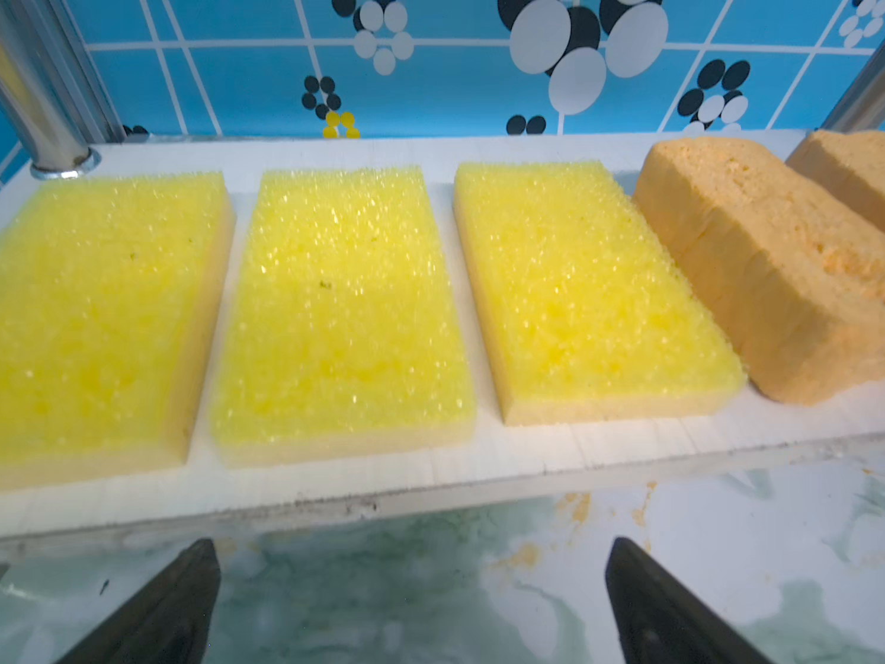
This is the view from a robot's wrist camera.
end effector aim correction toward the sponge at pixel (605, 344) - Right by 6 centimetres and up by 3 centimetres
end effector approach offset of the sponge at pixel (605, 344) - 4 centimetres
